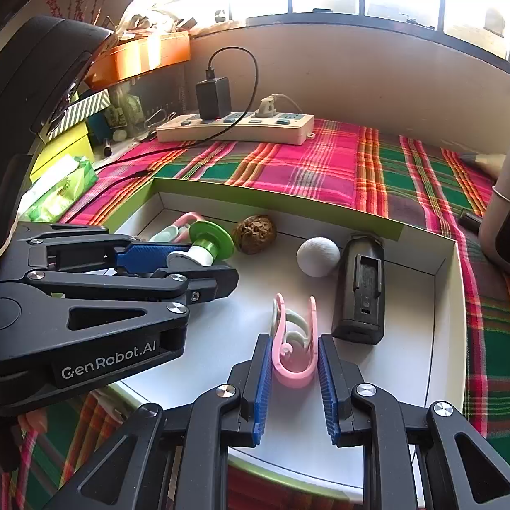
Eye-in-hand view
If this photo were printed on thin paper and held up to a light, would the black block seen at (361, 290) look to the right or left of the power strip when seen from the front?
Right.
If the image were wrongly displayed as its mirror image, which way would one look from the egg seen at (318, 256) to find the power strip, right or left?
Right.
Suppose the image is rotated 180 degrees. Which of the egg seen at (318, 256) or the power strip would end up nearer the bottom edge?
The power strip.
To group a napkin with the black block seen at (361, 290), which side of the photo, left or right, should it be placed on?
Right.
